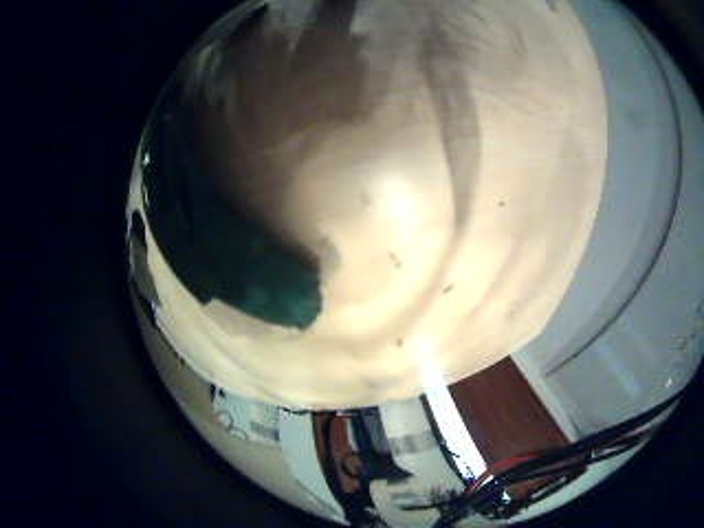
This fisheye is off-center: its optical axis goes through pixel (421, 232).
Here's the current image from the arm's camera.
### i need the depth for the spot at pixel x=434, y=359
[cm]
Depth: 13.5 centimetres.

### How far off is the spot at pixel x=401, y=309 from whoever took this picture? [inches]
Roughly 3.4 inches.

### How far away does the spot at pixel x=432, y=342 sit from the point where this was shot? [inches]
The spot at pixel x=432, y=342 sits about 4.5 inches away.

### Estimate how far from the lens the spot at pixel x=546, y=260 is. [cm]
It's roughly 11.9 centimetres from the lens.

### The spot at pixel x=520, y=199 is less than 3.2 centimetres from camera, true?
nope

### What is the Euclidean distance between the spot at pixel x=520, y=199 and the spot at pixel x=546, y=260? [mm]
The distance is about 79 millimetres.

